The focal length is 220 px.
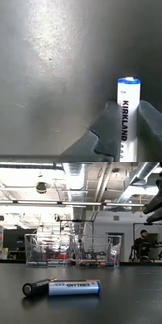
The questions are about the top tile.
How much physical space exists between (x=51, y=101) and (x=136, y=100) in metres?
0.037

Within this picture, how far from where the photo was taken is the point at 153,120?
0.080 m

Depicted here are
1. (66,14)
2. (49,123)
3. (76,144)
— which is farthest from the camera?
(49,123)

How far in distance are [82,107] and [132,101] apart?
21 mm

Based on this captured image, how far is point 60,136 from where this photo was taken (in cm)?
10.9

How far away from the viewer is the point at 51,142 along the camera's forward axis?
110 mm

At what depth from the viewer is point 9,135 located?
0.113 metres

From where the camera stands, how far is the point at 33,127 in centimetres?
11.0

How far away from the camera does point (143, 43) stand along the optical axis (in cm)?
8.3

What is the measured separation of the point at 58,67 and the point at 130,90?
3.0cm

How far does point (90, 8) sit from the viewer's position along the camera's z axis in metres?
0.084

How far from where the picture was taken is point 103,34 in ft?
0.280

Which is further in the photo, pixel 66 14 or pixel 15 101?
pixel 15 101

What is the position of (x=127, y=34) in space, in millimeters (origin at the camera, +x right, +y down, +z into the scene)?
(18, -18, 83)

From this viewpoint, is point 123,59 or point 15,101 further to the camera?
point 15,101

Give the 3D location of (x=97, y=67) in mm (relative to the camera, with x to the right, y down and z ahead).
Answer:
(7, -5, 88)

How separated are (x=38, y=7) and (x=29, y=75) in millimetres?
30

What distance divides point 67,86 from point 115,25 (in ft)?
0.102

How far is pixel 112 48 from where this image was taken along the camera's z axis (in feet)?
0.281

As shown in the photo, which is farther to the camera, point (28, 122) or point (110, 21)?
point (28, 122)

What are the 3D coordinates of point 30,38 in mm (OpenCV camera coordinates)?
(-22, -19, 103)

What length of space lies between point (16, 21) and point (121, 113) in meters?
0.060

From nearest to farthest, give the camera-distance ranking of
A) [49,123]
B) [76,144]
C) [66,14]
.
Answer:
[76,144], [66,14], [49,123]
